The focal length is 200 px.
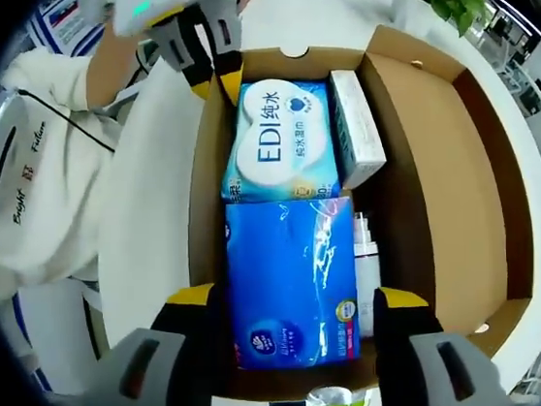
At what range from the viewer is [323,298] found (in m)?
0.127

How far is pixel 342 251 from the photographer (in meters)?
0.137

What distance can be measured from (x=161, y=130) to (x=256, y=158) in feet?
0.609

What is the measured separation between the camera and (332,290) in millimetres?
128

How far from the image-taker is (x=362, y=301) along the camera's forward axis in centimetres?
14.9

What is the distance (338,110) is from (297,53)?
0.642 feet

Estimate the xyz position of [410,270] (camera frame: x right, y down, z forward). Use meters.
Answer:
(0.102, 0.052, 0.120)

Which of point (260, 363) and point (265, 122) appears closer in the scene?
point (260, 363)

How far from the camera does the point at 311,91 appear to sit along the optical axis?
0.598 feet

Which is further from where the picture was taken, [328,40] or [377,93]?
[328,40]

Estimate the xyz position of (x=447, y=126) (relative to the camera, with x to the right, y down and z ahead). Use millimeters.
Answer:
(169, -74, 131)

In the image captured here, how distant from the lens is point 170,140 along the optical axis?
240 millimetres

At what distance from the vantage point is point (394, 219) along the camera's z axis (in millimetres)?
144

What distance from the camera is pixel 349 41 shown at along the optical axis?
0.941ft

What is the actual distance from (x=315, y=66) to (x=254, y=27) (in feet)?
0.923

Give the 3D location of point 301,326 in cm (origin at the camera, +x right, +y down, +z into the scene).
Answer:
(1.9, 8.5, 12.1)

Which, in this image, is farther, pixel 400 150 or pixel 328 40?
pixel 328 40

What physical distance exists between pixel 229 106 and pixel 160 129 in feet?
0.402

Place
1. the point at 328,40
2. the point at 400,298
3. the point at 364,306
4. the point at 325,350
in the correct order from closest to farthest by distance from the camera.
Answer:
the point at 400,298 < the point at 325,350 < the point at 364,306 < the point at 328,40

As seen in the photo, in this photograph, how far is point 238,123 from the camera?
6.90 inches

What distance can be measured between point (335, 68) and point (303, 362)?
27.3 cm

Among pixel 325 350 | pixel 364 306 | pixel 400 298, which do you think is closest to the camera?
pixel 400 298

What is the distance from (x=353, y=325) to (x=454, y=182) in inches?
5.41
